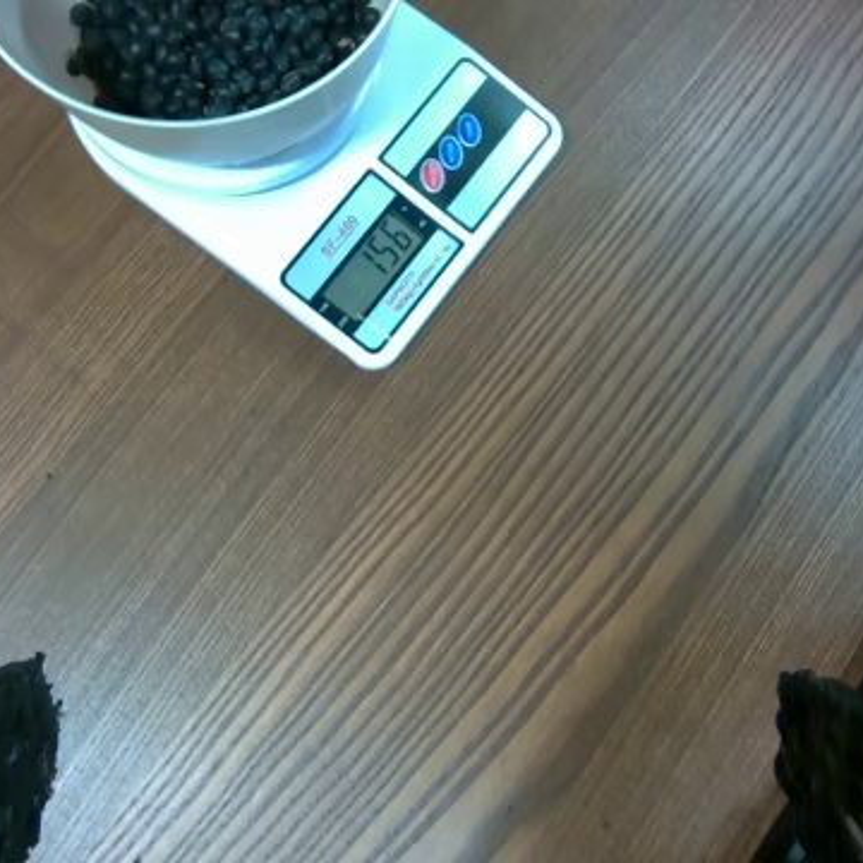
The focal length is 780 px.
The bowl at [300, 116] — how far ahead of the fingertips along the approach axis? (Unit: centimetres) 23.5 centimetres
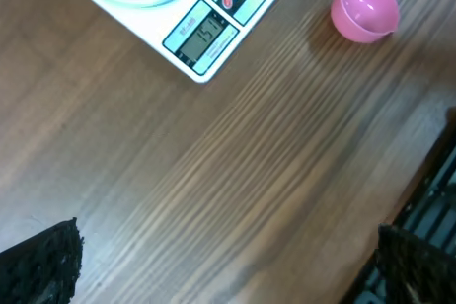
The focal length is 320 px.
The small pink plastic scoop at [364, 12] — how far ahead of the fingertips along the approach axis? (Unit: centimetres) 31.9 centimetres
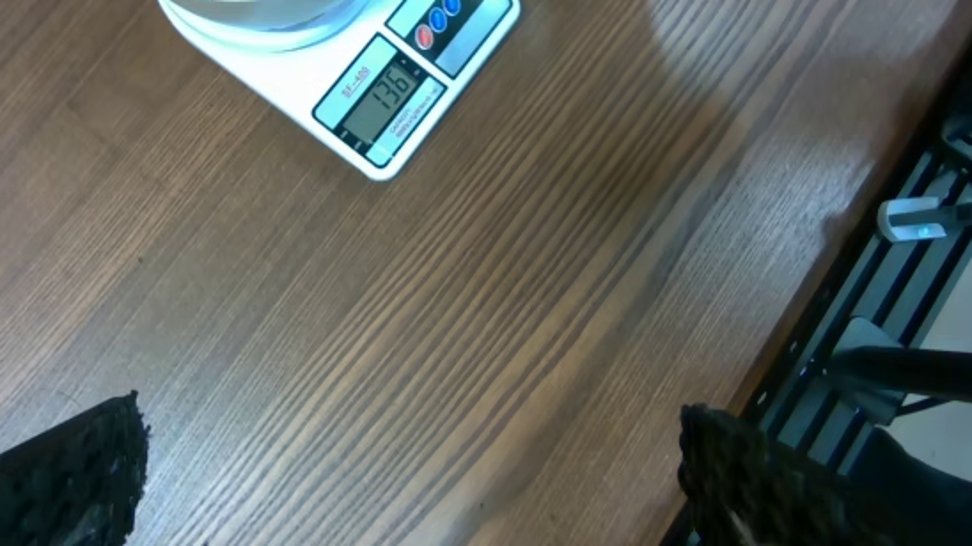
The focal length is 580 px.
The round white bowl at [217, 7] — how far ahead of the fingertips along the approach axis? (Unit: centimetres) 22.1 centimetres
